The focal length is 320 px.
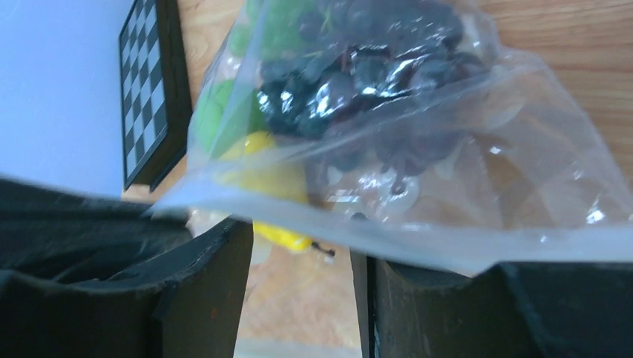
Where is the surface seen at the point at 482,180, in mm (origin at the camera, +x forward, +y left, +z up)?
(164, -87, -2)

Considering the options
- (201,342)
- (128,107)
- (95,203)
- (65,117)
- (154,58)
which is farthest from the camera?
(65,117)

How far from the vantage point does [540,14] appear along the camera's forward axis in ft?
0.510

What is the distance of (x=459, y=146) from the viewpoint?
0.167m

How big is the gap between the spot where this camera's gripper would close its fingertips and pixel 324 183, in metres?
0.066

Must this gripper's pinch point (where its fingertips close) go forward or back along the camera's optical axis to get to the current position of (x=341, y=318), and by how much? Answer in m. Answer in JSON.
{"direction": "forward", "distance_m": 0.071}

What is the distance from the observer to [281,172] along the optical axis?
0.211 metres

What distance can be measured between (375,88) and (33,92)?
2.016 ft

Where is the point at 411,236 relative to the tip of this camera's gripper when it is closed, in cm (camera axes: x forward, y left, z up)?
(3.5, -6.3, -1.6)

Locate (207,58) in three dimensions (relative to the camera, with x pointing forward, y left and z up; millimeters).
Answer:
(403, 133, 150)

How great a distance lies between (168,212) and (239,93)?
14.2 centimetres

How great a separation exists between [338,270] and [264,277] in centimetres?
8.4

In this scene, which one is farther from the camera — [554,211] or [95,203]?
[554,211]

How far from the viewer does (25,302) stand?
0.120 feet

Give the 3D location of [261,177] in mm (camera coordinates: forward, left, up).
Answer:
(214, 34, 0)

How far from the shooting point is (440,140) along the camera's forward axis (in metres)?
0.165

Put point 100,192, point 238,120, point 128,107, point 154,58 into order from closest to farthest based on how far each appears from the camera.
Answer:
point 238,120
point 154,58
point 128,107
point 100,192

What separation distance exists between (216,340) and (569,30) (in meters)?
0.195

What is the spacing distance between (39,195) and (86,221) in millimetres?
15

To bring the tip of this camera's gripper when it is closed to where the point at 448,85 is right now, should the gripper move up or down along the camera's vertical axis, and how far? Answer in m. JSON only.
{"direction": "up", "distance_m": 0.062}

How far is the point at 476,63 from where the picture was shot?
15.4cm

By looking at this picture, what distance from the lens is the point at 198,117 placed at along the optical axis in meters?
0.253

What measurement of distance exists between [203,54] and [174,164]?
15.2 cm

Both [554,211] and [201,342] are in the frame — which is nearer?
[201,342]

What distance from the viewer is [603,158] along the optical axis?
0.133 m

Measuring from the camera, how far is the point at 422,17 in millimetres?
152

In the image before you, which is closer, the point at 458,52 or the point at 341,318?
the point at 458,52
